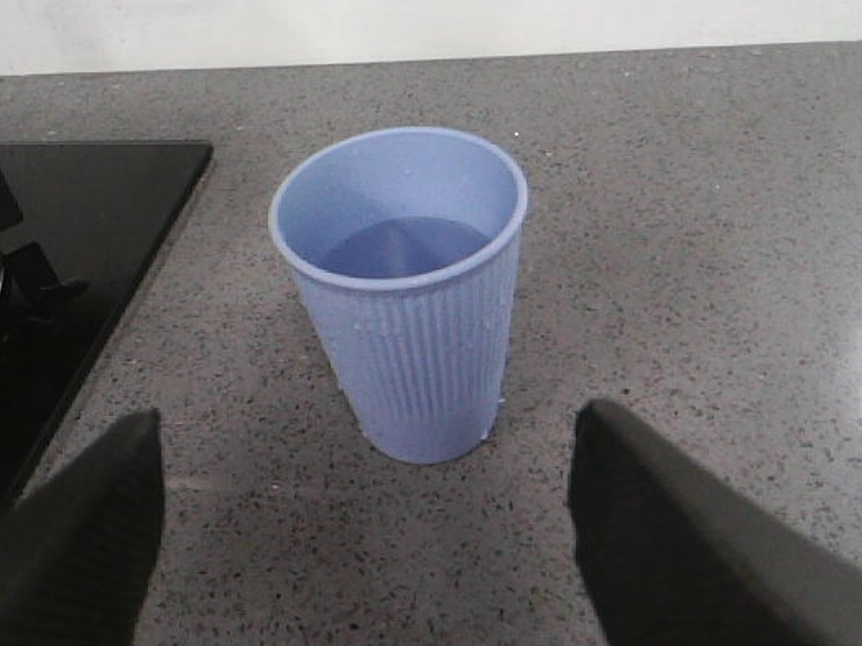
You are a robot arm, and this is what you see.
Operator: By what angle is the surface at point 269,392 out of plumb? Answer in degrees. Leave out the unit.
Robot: 90
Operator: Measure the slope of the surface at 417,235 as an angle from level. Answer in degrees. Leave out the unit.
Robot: 61
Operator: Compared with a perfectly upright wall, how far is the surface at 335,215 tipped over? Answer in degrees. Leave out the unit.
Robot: 12
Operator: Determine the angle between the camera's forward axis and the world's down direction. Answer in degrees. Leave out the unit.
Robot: 43
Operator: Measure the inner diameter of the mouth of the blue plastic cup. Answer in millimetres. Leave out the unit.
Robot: 76
